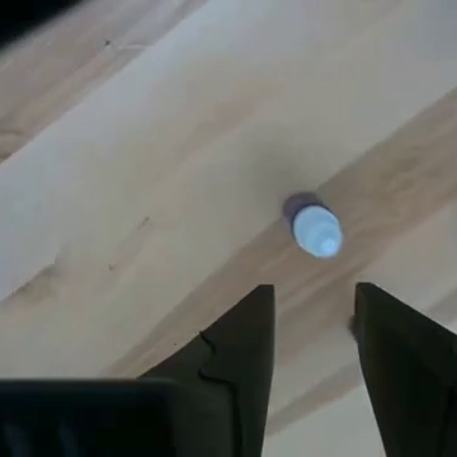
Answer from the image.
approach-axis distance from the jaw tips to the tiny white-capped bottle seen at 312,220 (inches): 2.0
